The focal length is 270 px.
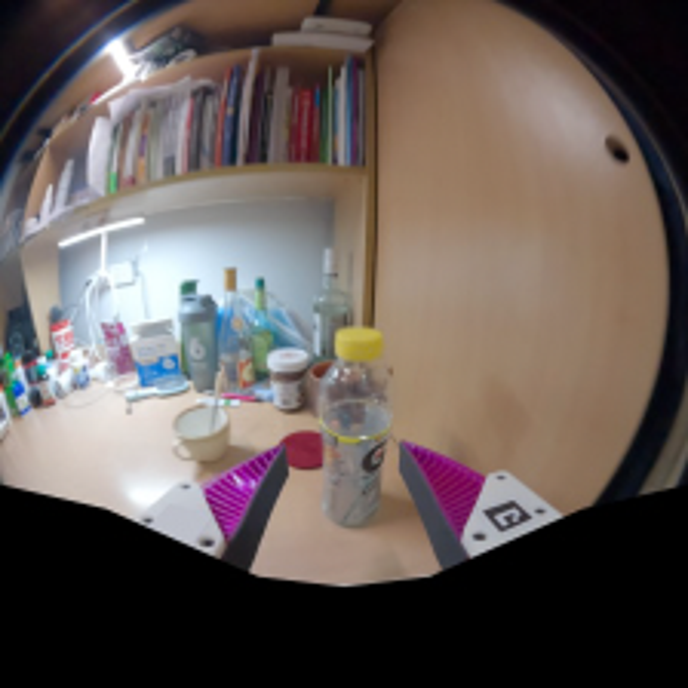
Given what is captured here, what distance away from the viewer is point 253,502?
0.291 ft

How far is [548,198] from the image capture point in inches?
5.51

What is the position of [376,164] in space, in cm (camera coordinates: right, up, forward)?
(5.9, 34.7, 43.6)

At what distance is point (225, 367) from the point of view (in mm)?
557

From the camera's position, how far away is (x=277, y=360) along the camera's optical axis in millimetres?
505

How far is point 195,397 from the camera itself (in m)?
0.542

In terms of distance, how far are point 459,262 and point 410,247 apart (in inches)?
4.75

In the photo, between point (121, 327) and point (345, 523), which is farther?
point (121, 327)

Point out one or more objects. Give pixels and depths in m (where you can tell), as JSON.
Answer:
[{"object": "desk", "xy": [93, 462]}, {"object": "bookshelf", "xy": [216, 124]}, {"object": "cabinet door", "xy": [508, 231], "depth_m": 0.195}, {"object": "clear bottle", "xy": [357, 434]}]

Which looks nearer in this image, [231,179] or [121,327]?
[231,179]

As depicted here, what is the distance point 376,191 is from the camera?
0.460 metres

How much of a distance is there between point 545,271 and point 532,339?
5.8cm

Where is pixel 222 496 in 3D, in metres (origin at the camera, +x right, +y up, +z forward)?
(-0.050, -0.062, 0.087)

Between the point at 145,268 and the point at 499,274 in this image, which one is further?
the point at 145,268

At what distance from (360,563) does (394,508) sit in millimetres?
101

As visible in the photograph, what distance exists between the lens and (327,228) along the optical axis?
2.611 ft

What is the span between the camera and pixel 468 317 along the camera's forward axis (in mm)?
268

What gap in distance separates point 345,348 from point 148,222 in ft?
2.788
